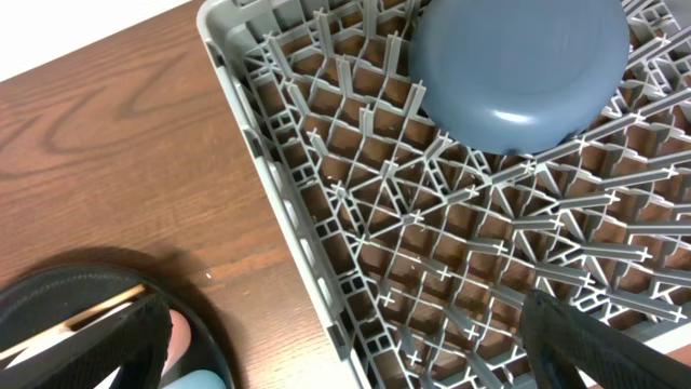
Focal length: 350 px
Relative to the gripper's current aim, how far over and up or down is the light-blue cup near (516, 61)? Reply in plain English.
The horizontal and vertical correction to target the light-blue cup near (516, 61) is 152 millimeters to the right and 50 millimeters up.
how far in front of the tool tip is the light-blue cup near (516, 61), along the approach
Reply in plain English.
Along the gripper's pointing direction, the light-blue cup near (516, 61) lies ahead of the fingertips by 257 millimeters.
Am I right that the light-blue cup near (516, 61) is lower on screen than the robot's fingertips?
No.
